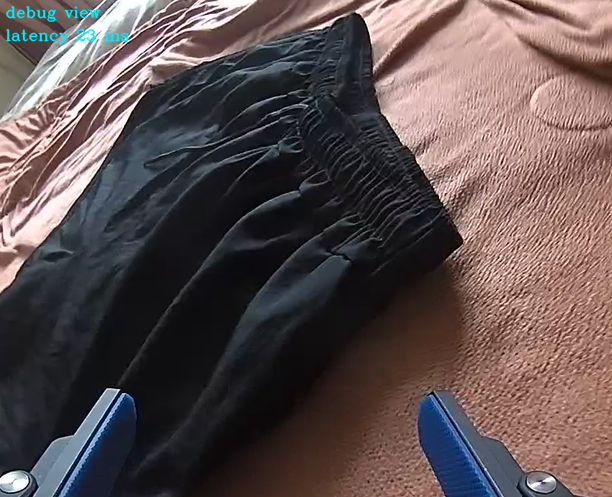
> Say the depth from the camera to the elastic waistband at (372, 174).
~17.5 centimeters
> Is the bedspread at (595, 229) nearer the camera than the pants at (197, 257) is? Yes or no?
yes
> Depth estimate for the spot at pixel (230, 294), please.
~17.7 centimeters
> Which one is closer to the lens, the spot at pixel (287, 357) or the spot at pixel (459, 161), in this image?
the spot at pixel (287, 357)
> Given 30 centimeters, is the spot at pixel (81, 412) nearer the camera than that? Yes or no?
yes
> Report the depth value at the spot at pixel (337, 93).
~23.2 centimeters
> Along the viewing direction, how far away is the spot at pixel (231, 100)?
~30.9 centimeters
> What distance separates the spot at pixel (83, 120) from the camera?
~62.6 centimeters
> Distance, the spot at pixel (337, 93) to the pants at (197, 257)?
~11.9 centimeters
